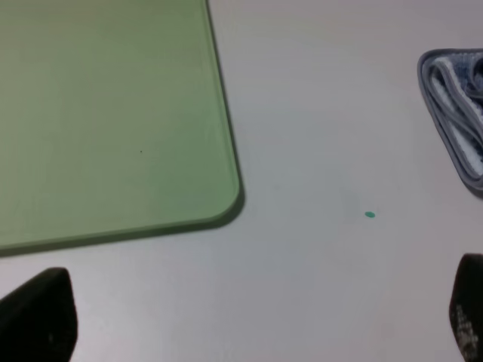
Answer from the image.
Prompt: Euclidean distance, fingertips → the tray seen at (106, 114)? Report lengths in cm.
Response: 37

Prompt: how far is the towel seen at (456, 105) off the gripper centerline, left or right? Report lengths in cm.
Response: 20 to the right

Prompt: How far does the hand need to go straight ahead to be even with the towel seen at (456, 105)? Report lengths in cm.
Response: 32

